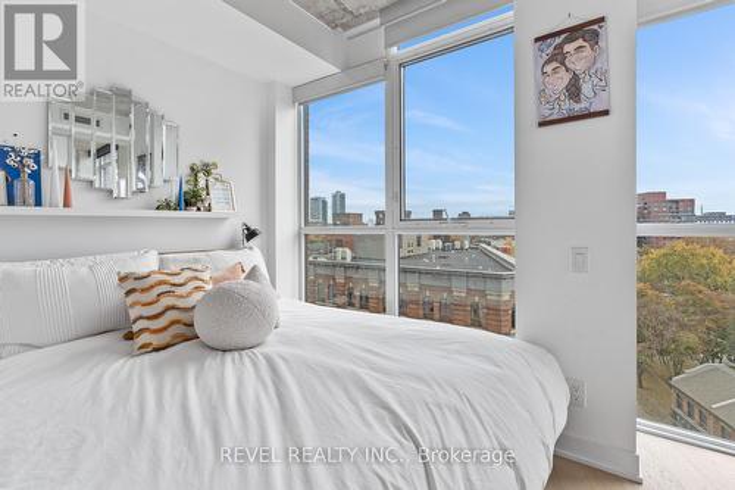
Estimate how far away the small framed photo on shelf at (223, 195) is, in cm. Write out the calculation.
Edge pixels: (221, 178), (221, 212)
Actual size: about 25.0 cm
Apparent size = 212 - 178 = 34 px
Focal length: about 380 px
Distance from the camera = focal length * actual size / apparent size = 380 * 25.0 / 34 = 279.4 cm
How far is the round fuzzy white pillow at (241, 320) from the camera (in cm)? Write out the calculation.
Edge pixels: (193, 315), (278, 315)
Actual size: about 32.3 cm
Apparent size = 278 - 193 = 85 px
Distance from the camera = focal length * actual size / apparent size = 380 * 32.3 / 85 = 144.4 cm
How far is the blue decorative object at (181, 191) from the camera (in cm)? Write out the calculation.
Edge pixels: (181, 177), (181, 210)
Actual size: about 22.4 cm
Apparent size = 210 - 177 = 33 px
Distance from the camera = focal length * actual size / apparent size = 380 * 22.4 / 33 = 257.9 cm
